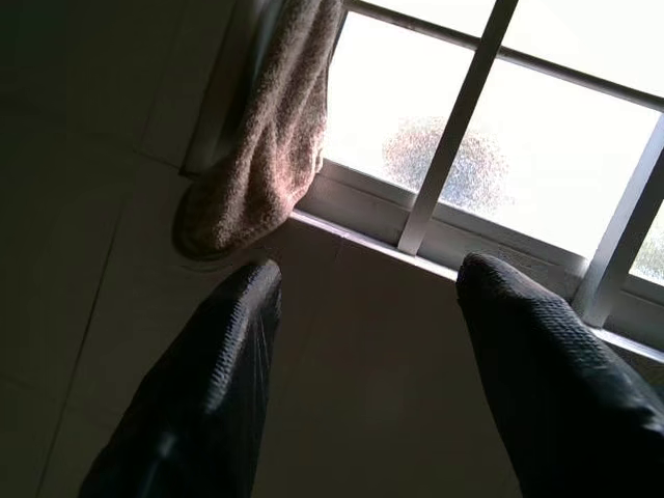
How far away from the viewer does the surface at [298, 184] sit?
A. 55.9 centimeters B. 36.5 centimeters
B. 36.5 centimeters
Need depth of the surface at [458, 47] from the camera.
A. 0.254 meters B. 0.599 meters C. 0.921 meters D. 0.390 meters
D. 0.390 meters
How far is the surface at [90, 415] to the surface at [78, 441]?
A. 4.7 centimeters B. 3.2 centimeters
B. 3.2 centimeters
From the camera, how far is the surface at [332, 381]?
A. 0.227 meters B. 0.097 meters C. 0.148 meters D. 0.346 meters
D. 0.346 meters
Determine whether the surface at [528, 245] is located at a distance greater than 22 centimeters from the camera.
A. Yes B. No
A. Yes
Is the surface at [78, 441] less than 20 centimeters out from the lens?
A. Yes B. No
B. No
